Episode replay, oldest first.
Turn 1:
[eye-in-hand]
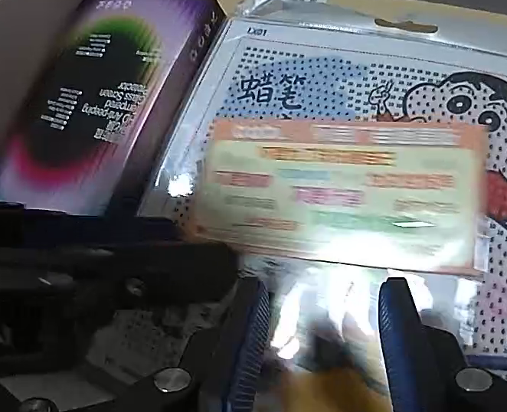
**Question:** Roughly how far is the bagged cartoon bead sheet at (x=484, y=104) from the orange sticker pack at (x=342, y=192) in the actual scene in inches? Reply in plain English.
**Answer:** Just about 2.4 in.

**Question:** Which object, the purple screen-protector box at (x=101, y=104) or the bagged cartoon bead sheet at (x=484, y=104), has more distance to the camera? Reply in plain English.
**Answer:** My answer is the purple screen-protector box.

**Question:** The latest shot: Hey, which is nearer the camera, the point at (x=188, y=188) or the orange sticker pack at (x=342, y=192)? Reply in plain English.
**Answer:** Pretty sure it's the orange sticker pack at (x=342, y=192).

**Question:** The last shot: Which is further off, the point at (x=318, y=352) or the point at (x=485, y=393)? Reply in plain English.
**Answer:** That would be the point at (x=318, y=352).

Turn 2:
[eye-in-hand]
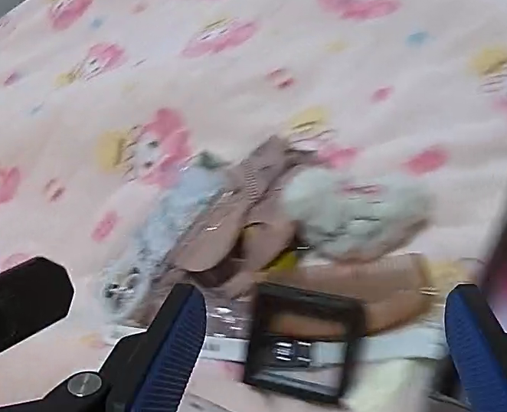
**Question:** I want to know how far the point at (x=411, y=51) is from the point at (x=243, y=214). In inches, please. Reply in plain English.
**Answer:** About 8.6 in.

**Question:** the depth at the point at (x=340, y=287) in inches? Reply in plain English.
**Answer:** Looks like 11.7 in.

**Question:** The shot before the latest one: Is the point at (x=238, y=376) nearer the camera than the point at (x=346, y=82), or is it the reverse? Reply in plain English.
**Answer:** Should be the point at (x=238, y=376).

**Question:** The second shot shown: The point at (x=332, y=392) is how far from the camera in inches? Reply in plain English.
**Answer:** About 10.7 in.

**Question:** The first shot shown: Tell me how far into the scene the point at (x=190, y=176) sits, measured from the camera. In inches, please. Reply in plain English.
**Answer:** Its depth is about 7.4 in.

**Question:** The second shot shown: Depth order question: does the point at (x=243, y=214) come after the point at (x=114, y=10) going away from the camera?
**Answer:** No

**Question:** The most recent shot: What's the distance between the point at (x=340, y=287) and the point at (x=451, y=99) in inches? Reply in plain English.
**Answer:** Straight line: 7.5 in.

